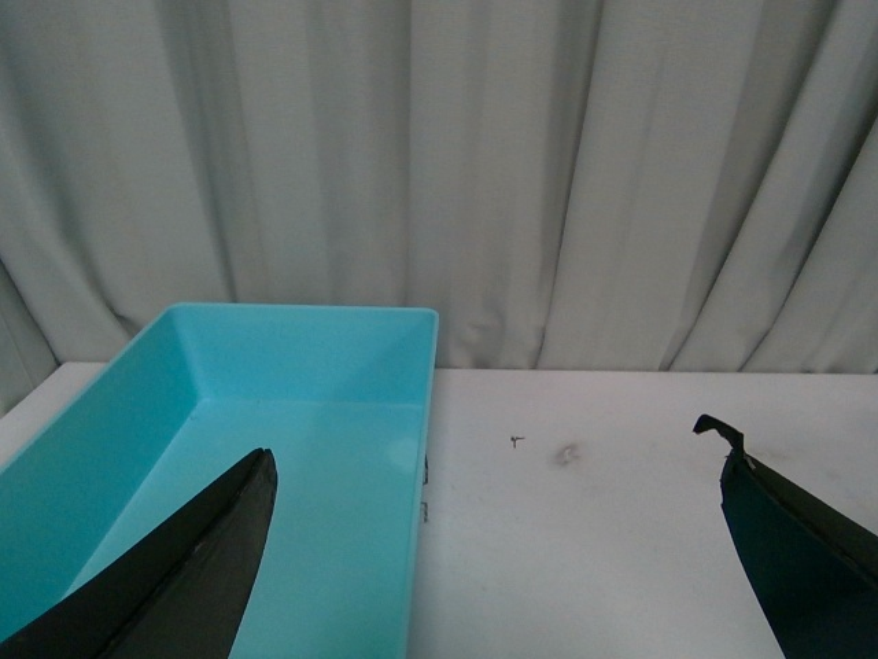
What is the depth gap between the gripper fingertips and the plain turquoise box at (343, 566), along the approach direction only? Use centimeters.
Roughly 16.6 cm ahead of the tips.
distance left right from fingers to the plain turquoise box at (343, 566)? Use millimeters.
Close to 73 mm to the left.
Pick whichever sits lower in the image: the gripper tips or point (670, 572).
In the image, point (670, 572) appears lower than the gripper tips.
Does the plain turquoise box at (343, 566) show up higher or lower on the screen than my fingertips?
In the image, the plain turquoise box at (343, 566) appears lower than the fingertips.
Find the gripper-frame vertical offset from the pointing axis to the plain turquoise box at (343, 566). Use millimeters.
Go 250 mm down.
